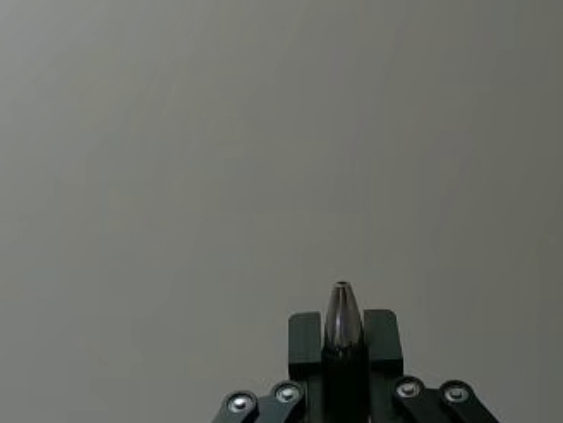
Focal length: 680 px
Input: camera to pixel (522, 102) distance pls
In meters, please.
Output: It's about 0.289 meters away.
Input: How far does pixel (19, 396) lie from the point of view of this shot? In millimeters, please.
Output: I'd say 439 millimeters.
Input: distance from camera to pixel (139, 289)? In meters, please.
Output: 0.386 meters from the camera.
